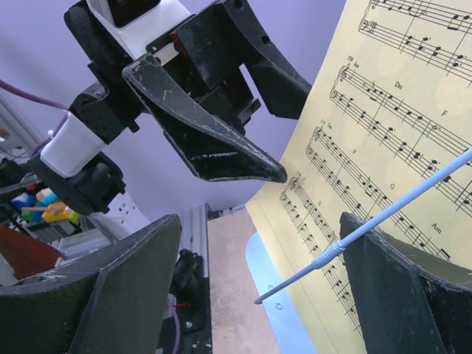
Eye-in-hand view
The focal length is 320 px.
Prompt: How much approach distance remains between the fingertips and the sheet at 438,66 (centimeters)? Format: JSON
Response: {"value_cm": 5.8}

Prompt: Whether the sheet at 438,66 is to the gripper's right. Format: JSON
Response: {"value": true}

